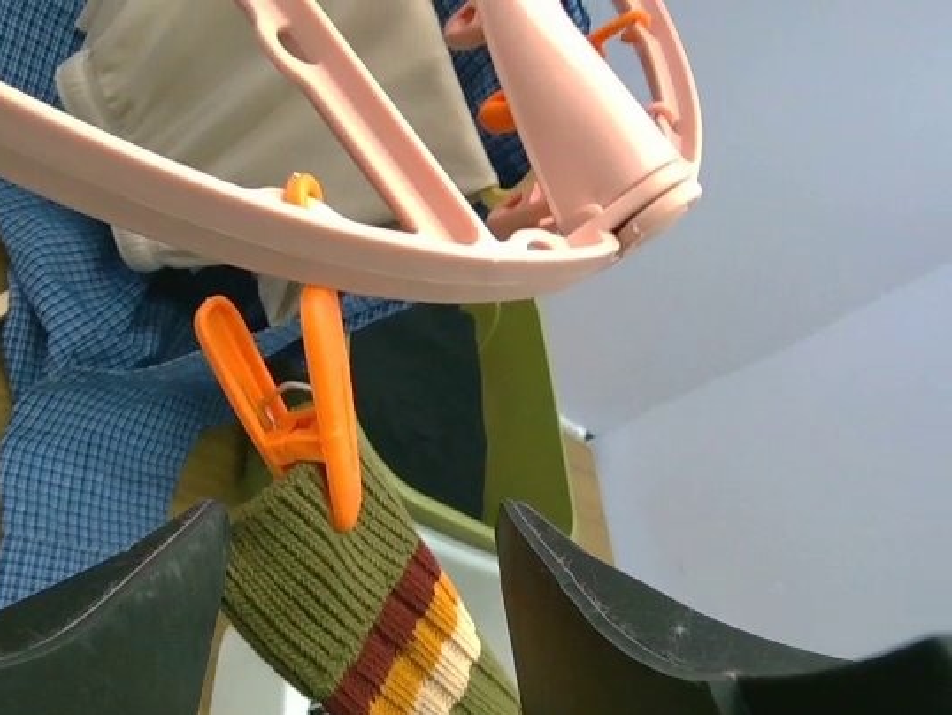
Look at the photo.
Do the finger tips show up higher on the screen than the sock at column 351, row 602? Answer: yes
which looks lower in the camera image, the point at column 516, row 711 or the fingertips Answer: the point at column 516, row 711
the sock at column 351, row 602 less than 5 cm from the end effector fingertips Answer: yes
